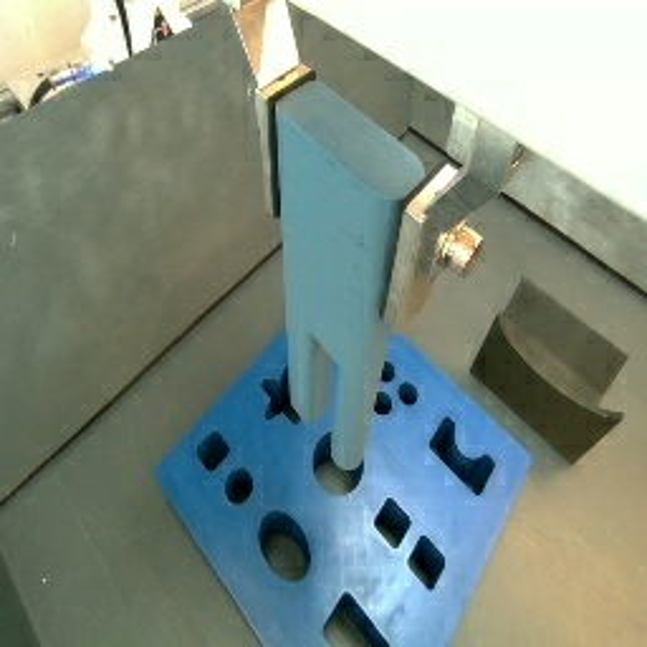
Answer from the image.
### Find the board. Give the pixel, then the depth in centimetres. Don't guess: give 'absent' if it isn't shown.
x=355, y=526, 31.4 cm

### Between the surface at x=248, y=534 and the surface at x=539, y=529, how much farther out is the latter? I need it in centimetres. Digits only.
5.4

